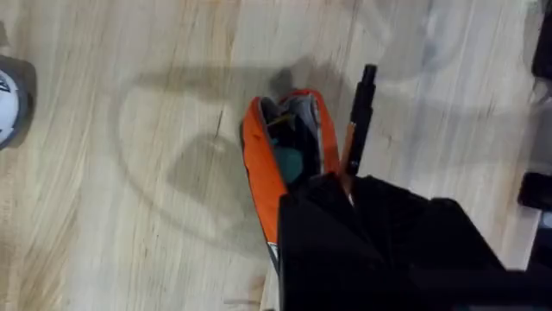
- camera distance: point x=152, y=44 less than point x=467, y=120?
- Yes.
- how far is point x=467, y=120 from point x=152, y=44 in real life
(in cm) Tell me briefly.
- Estimated: 39.5 cm.
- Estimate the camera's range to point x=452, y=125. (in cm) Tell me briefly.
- Somewhere near 40.1 cm.
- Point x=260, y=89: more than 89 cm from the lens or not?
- No.
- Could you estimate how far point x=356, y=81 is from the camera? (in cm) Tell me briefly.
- Approximately 38.0 cm.
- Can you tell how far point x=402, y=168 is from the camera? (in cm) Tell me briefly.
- Close to 39.8 cm.
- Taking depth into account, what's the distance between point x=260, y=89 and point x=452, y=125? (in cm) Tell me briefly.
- Somewhere around 24.9 cm.
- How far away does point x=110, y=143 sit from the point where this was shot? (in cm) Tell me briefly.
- Around 35.1 cm.
